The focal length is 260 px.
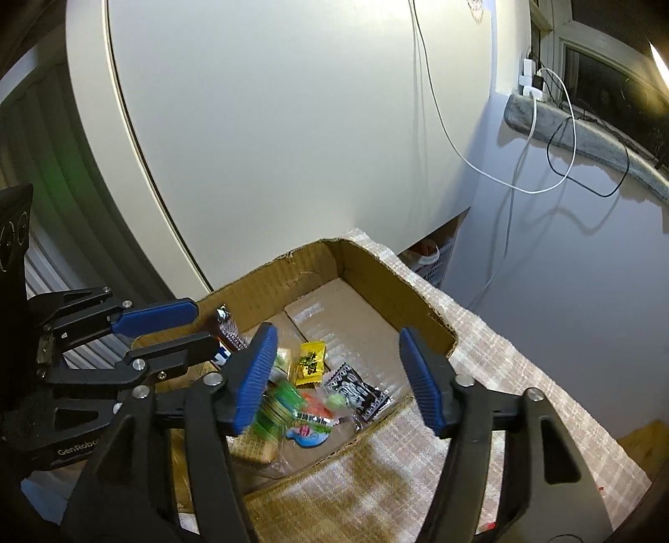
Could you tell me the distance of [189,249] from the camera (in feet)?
0.814

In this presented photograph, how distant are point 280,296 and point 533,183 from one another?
1.867ft

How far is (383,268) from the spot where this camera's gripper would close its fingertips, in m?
0.119

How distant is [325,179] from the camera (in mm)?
311

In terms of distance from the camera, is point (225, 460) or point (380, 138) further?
point (380, 138)

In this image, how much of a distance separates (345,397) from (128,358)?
0.172m

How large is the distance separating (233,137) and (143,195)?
0.102 m

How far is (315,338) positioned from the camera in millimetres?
250

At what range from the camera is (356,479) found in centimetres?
15.5

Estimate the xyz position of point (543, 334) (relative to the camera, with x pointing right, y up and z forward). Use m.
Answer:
(0.598, -0.201, 0.545)

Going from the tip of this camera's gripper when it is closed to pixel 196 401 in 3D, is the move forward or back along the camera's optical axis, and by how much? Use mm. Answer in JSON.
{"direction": "back", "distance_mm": 66}

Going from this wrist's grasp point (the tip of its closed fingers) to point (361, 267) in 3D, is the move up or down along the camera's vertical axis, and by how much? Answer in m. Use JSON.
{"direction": "up", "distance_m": 0.034}

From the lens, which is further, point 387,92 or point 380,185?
point 380,185

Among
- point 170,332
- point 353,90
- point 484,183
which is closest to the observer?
point 170,332

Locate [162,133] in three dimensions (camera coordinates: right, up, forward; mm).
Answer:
(-153, 115, 168)

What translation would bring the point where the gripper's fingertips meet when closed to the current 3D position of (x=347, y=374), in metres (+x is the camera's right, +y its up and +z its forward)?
(0.009, -0.060, 0.084)

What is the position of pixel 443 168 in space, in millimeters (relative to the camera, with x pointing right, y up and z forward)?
(211, 188, 449)

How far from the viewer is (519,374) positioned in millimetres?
195

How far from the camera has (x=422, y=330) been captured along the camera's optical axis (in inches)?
8.38

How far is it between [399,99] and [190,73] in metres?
0.267

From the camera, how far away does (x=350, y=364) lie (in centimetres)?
22.9

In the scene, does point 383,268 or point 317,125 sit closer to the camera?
point 383,268

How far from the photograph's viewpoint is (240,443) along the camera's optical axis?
150 mm

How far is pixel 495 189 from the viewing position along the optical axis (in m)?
0.534

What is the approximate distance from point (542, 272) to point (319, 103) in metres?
0.628

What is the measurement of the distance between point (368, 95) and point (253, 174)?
173mm

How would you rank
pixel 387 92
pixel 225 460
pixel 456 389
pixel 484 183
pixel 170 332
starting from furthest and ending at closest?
pixel 484 183, pixel 387 92, pixel 170 332, pixel 456 389, pixel 225 460
